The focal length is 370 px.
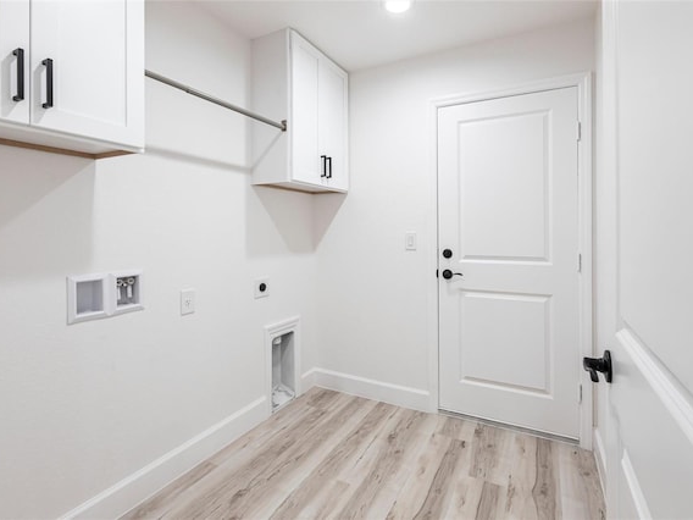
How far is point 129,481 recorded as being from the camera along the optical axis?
1668 mm

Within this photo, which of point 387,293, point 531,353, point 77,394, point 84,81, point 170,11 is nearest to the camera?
point 84,81

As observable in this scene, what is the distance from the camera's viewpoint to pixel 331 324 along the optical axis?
2.92 metres

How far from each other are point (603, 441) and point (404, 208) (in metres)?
1.71

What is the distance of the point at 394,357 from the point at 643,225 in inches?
89.8

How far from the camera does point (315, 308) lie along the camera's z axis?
2.95m

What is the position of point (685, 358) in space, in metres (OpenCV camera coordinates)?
(0.34, 0.10, 0.37)

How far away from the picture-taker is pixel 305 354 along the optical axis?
2.85 metres

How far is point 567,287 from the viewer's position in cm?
211

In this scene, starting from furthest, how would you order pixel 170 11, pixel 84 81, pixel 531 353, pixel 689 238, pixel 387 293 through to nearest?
pixel 387 293, pixel 531 353, pixel 170 11, pixel 84 81, pixel 689 238

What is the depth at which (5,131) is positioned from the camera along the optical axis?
1.17 meters

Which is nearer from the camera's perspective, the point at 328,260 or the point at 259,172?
the point at 259,172

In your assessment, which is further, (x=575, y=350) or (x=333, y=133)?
(x=333, y=133)

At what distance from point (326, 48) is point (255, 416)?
2.39 metres

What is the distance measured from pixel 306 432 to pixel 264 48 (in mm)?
2358

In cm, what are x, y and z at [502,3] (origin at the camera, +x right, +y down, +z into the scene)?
(82, -135, 192)

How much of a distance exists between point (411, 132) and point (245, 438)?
2.22 meters

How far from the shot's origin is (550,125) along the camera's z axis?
6.99 ft

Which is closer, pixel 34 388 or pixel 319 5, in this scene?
pixel 34 388

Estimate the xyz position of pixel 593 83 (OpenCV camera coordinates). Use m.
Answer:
(1.37, -0.97, 2.01)

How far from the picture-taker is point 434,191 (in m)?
2.45

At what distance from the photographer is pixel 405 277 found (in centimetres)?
259

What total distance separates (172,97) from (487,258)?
6.49 ft
